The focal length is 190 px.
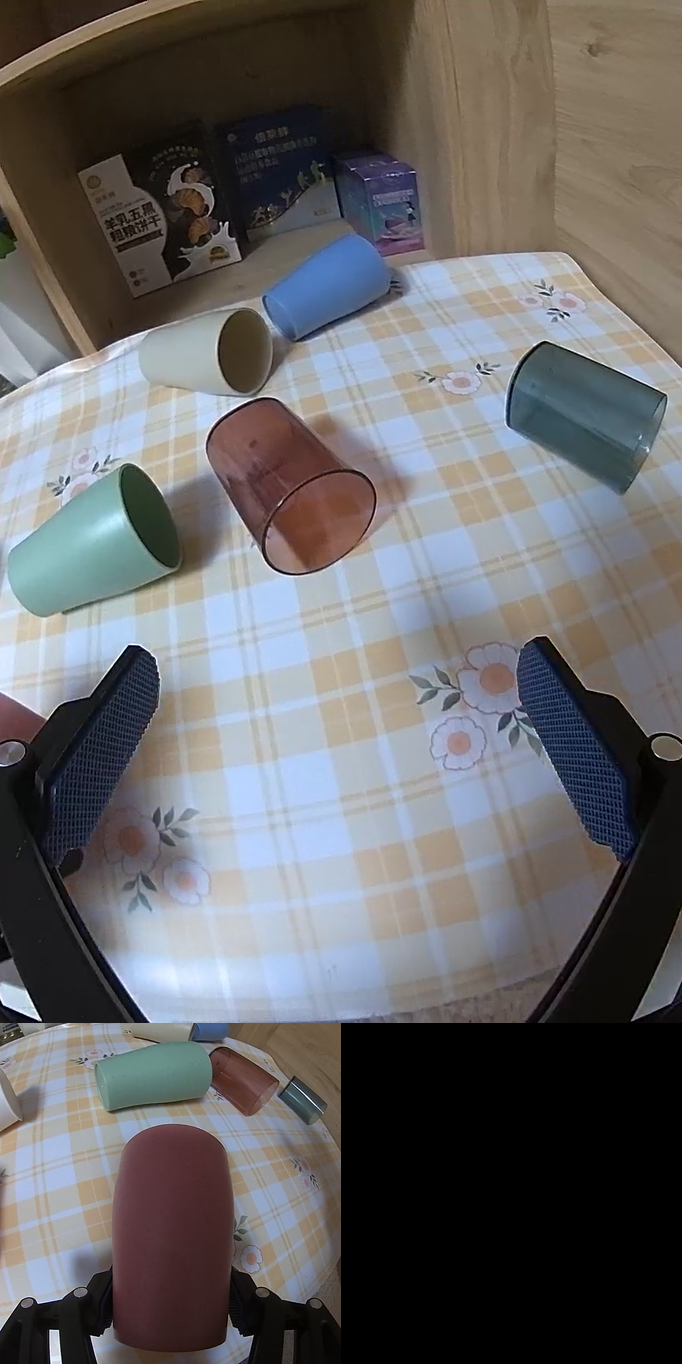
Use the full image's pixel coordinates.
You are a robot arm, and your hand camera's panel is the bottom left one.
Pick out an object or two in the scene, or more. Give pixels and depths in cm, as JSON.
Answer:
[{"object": "maroon cup", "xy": [172, 1235], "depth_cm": 7.6}, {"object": "checked tabletop", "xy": [56, 1173], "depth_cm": 13.8}]

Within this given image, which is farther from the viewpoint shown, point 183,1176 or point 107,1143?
point 107,1143

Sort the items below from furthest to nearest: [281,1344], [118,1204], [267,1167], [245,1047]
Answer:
[245,1047]
[267,1167]
[118,1204]
[281,1344]

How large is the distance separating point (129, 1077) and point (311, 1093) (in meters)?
0.358

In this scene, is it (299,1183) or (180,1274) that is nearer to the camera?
(180,1274)

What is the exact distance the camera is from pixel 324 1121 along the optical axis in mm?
373

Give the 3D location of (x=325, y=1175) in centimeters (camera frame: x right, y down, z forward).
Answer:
(28.1, -3.8, 26.3)

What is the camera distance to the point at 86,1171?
0.479 ft

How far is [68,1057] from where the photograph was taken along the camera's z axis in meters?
0.203

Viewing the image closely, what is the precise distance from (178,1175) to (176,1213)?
0.056 feet

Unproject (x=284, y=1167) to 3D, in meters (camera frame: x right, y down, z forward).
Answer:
(0.151, -0.037, 0.222)

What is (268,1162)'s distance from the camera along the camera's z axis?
214 mm

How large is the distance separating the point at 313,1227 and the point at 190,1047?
0.837 ft

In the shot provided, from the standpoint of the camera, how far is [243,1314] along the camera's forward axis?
6.6cm

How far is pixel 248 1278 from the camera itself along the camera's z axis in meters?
0.085

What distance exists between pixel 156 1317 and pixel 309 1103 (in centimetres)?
41.9

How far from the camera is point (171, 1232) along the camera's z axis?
0.249 feet

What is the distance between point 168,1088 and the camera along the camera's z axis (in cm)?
16.5
